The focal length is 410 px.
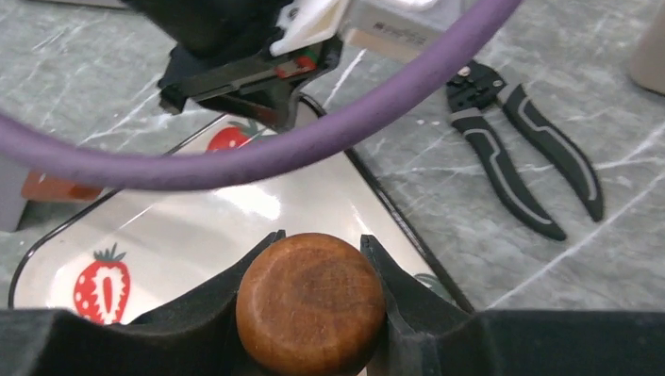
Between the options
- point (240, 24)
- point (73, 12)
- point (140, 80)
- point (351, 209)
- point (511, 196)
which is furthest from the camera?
point (73, 12)

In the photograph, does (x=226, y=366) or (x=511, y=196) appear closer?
(x=226, y=366)

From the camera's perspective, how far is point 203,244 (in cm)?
29.1

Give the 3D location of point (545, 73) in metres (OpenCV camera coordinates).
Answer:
(0.148, -0.080, 0.281)

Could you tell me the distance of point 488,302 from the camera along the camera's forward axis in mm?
243

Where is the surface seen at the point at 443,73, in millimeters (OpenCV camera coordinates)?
(20, -21, 74)

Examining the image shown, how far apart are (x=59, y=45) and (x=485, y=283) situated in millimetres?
425

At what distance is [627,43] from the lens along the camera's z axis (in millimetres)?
275

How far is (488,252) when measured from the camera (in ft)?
0.83

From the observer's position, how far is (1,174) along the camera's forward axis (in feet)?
1.15

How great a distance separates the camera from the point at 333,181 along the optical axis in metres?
0.28

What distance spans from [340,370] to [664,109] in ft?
0.95

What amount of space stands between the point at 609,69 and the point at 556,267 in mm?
142

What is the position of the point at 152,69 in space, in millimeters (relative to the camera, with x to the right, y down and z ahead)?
(-156, -103, 355)

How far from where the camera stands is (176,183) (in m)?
0.07

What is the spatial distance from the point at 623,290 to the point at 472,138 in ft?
0.41

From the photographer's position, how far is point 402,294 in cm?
8.8

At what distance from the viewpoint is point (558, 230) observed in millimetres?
240

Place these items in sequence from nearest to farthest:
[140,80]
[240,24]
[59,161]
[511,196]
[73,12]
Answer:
[59,161], [240,24], [511,196], [140,80], [73,12]

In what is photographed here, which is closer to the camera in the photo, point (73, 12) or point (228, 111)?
point (228, 111)

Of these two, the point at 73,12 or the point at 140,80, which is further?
the point at 73,12

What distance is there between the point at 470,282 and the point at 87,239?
0.915 ft
